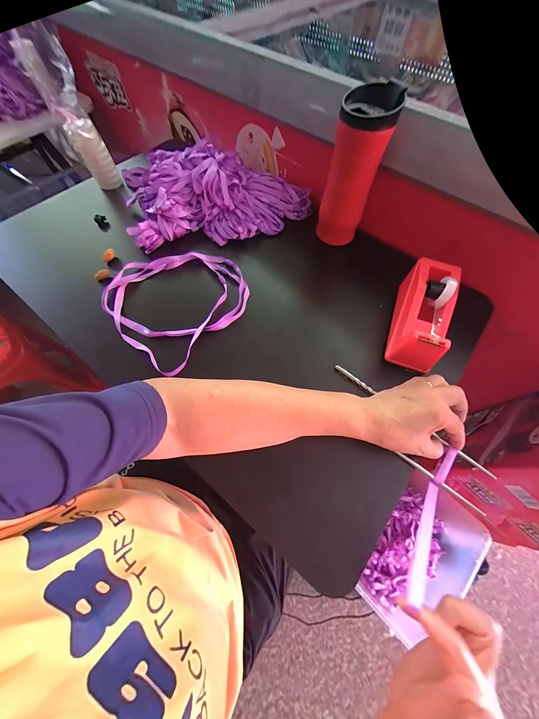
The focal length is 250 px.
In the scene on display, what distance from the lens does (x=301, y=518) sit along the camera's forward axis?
0.309m

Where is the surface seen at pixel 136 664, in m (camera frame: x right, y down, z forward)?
(-0.095, 0.217, 0.176)

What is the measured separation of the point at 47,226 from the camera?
654 millimetres

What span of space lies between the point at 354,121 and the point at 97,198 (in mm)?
538

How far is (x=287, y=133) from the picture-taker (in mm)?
466

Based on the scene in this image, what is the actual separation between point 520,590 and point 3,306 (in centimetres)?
255.4

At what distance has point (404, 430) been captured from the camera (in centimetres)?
26.8

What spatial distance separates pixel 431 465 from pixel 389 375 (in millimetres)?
129

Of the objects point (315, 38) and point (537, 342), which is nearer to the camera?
point (537, 342)

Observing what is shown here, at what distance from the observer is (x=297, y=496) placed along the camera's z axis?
32.3 cm

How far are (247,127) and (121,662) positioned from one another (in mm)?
777

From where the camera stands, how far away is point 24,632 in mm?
139

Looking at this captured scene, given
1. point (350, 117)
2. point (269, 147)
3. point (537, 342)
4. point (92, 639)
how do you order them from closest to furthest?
point (92, 639), point (350, 117), point (537, 342), point (269, 147)

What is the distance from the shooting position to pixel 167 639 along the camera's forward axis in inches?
7.95

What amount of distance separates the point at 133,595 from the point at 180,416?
0.146 metres

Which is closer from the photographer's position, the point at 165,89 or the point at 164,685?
the point at 164,685

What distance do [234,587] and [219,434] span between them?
285 millimetres

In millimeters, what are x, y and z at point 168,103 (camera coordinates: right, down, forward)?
(-272, -689, 668)

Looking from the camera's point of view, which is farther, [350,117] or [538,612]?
[538,612]

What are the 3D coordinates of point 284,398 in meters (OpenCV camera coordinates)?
(0.016, 0.043, 0.274)

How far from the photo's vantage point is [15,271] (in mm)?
814

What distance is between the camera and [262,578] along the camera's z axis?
41.7 cm

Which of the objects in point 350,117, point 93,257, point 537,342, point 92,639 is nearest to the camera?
point 92,639
